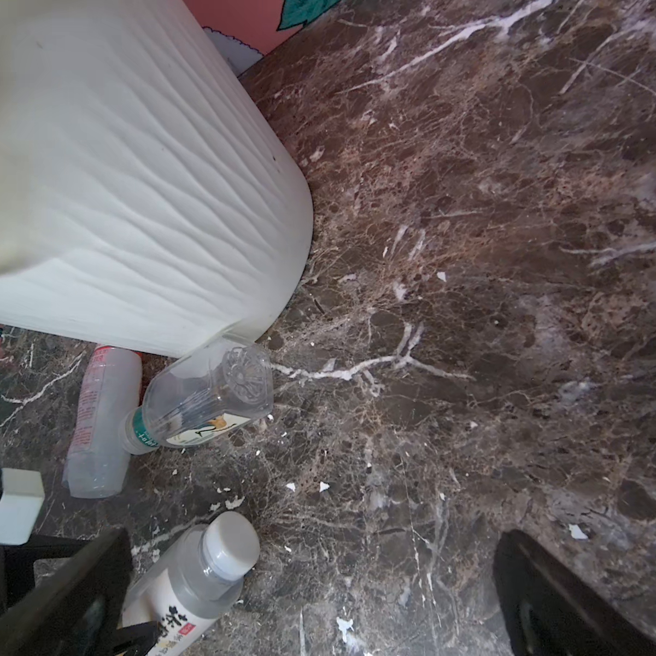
How far ahead of the fingertips is the bottle at pixel 188,589, measured along the gripper's pointing direction? Reply in plain English.
Answer:
Along the tool axis, the bottle at pixel 188,589 sits beyond the tool tip by 0.080 metres.
Tell me the sideways distance I'd have to cover to line up with the bottle at pixel 188,589. Reply in plain English.
Answer:
The left-right offset of the bottle at pixel 188,589 with respect to the end effector is 0.078 metres to the left.
